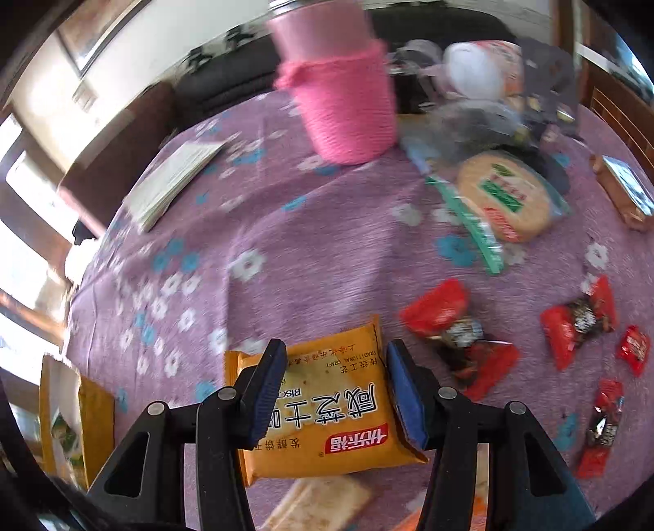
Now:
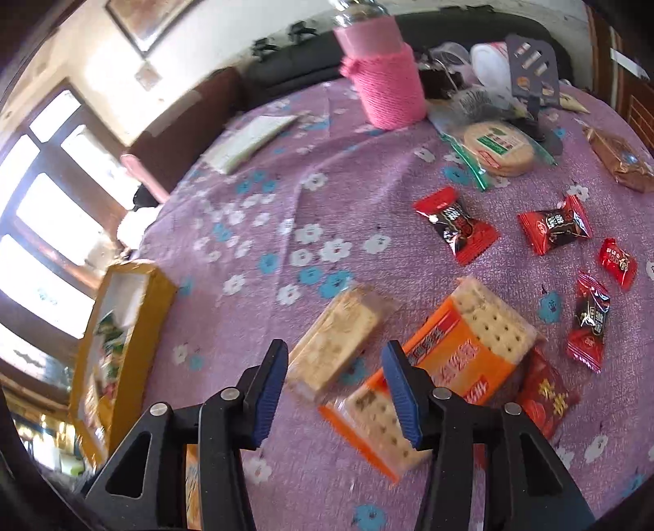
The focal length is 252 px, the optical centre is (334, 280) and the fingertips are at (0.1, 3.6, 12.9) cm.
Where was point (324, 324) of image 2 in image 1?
[301, 497]
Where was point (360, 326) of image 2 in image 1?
[348, 502]
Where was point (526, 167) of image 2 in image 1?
[543, 227]
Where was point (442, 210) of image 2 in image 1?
[447, 329]
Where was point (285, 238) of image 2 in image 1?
[220, 361]
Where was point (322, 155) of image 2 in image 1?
[255, 213]
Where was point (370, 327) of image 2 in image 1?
[361, 503]
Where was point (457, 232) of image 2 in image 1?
[470, 364]
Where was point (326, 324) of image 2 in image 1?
[304, 497]
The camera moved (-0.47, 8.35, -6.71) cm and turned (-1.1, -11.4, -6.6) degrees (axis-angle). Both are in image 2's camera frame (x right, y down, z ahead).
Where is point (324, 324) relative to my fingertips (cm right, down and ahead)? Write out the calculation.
In image 1: (301, 497)
Lens distortion: too large to triangulate
Estimated depth ≈ 16.9 cm
Right of the camera = (x − centre x) × depth ÷ focal length = (324 − 334) × 16.9 ÷ 252 = -0.7 cm
Down from the camera = (y − centre y) × depth ÷ focal length = (324 − 280) × 16.9 ÷ 252 = 3.0 cm
From the fingertips = (right, down, depth) − fingertips = (-0.7, 3.0, 16.9) − (0.1, 3.6, 12.9) = (-0.8, -0.6, 4.0) cm
Between the fingers? no
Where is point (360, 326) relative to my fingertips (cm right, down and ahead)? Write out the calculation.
In image 1: (348, 502)
Lens distortion: too large to triangulate
Estimated depth ≈ 15.8 cm
Right of the camera = (x − centre x) × depth ÷ focal length = (360 − 334) × 15.8 ÷ 252 = 1.6 cm
Down from the camera = (y − centre y) × depth ÷ focal length = (326 − 280) × 15.8 ÷ 252 = 2.9 cm
From the fingertips = (right, down, depth) − fingertips = (1.6, 2.9, 15.8) − (0.1, 3.6, 12.9) = (1.5, -0.7, 2.9) cm
Between the fingers? no
